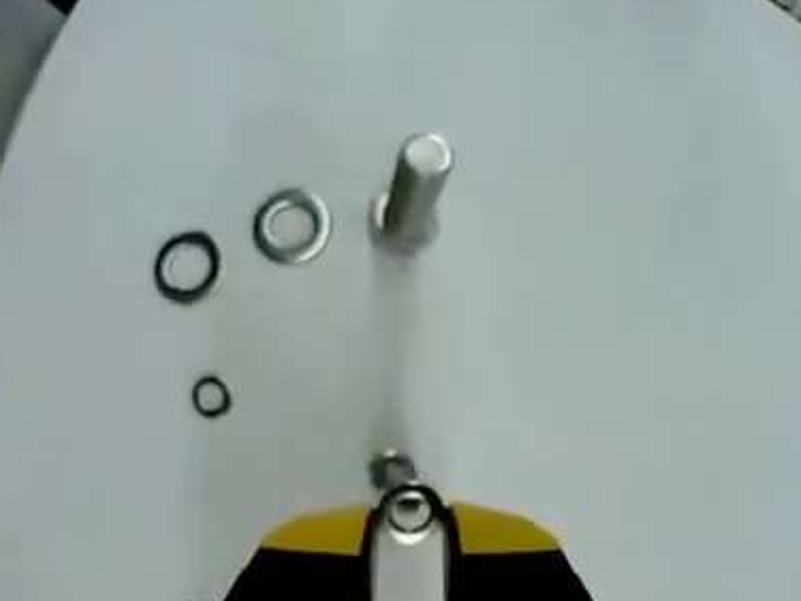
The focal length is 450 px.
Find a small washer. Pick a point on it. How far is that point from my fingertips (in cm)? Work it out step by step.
Where the fingertips would meet: at (407, 517), depth ~ 12.5 cm
Small washer: at (278, 251), depth ~ 19.8 cm
Forward = object depth - fingertip depth = 19.8 - 12.5 = 7.3 cm
Right of the fingertips ~ -5.6 cm
Down from the fingertips ~ -8.8 cm
Total distance = sqrt(forward**2 + right**2 + down**2) = sqrt(7.3**2 + (-5.6)**2 + (-8.8)**2) = 12.7 cm
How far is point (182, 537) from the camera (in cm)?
17.0
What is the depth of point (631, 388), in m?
0.205
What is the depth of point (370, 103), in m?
0.218
